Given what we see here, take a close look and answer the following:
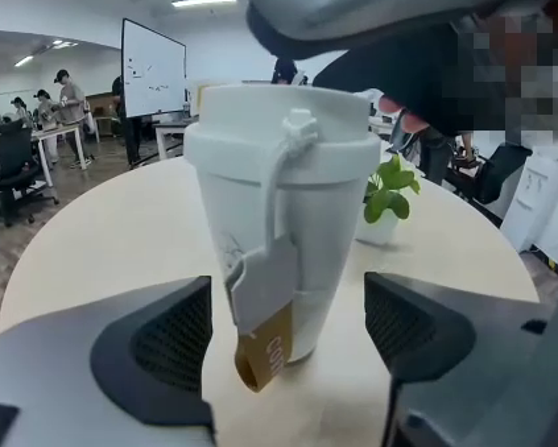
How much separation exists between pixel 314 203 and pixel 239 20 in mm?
5193

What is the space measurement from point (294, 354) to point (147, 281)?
19.8 centimetres

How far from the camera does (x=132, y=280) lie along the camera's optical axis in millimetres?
228

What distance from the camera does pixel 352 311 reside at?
0.202 metres

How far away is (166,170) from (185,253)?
0.413m

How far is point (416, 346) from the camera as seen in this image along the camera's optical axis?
0.144 ft

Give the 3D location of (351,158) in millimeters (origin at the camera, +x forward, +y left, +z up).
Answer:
(58, -23, 20)

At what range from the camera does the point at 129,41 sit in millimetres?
992

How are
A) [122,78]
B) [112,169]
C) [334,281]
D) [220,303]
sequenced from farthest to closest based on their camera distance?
[112,169]
[122,78]
[220,303]
[334,281]

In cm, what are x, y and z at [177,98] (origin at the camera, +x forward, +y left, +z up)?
(195.2, 126.5, 145.2)

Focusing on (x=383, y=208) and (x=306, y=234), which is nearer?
(x=306, y=234)

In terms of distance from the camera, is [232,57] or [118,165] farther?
[232,57]

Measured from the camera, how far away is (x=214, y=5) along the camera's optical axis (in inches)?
100.53

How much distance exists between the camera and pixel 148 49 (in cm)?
122.9

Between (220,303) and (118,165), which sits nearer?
(220,303)

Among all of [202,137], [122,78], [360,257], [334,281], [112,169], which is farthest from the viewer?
[112,169]

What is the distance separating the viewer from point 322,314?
122 millimetres

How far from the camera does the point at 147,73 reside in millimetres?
1346

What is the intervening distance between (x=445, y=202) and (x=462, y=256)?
219mm

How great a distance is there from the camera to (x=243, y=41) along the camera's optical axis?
314.9 centimetres

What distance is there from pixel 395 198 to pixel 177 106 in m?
2.634

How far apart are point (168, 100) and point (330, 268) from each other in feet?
8.278

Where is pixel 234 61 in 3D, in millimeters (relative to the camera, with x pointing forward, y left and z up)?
(3398, 1061, 3495)
